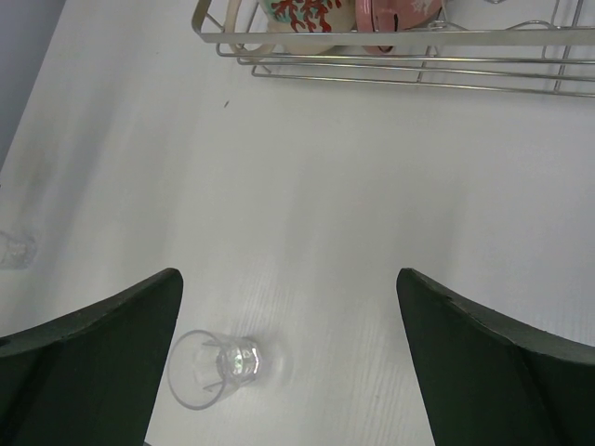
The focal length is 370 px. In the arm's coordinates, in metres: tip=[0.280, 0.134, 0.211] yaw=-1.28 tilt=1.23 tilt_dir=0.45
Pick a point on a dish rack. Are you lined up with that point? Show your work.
Dish rack: pixel (511, 59)
Going straight down, the gripper lands at: (383, 313)
Error right in the picture ≈ 0.133 m
Error up in the picture ≈ 0.211 m
Picture right, in the arm's axes = (cos(yaw), sin(yaw)) = (cos(-1.28), sin(-1.28)) = (0.287, -0.958)
Picture up, in the arm's axes = (-sin(yaw), cos(yaw)) = (0.958, 0.287)
Move = error right × picture right + error up × picture up = 0.133 × (0.287, -0.958) + 0.211 × (0.958, 0.287) = (0.240, -0.067) m
Goal = tip + move = (0.280, 0.134) + (0.240, -0.067) = (0.520, 0.067) m
Distance to move = √(0.240² + (-0.067)²) = 0.249 m
Lined up (within 0.02 m)? 0.249 ≥ 0.02, so no
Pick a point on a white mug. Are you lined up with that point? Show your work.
White mug: pixel (290, 16)
Going straight down, the gripper lands at: (383, 313)
Error right in the picture ≈ -0.048 m
Error up in the picture ≈ 0.267 m
Picture right, in the arm's axes = (cos(yaw), sin(yaw)) = (cos(-1.28), sin(-1.28)) = (0.287, -0.958)
Picture up, in the arm's axes = (-sin(yaw), cos(yaw)) = (0.958, 0.287)
Move = error right × picture right + error up × picture up = -0.048 × (0.287, -0.958) + 0.267 × (0.958, 0.287) = (0.242, 0.123) m
Goal = tip + move = (0.280, 0.134) + (0.242, 0.123) = (0.522, 0.257) m
Distance to move = √(0.242² + 0.123²) = 0.271 m
Lined up (within 0.02 m)? 0.271 ≥ 0.02, so no
